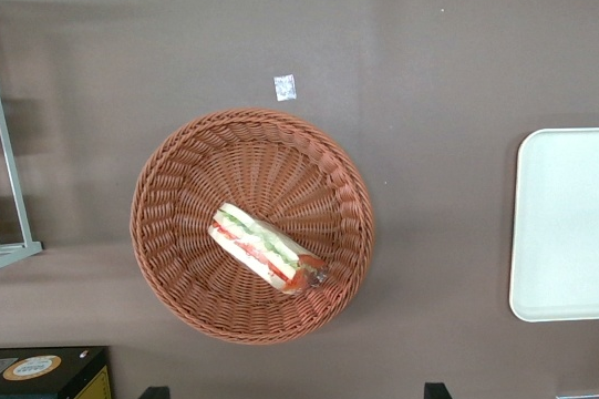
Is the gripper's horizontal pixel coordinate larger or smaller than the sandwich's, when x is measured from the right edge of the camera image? smaller
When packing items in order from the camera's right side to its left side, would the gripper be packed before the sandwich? yes
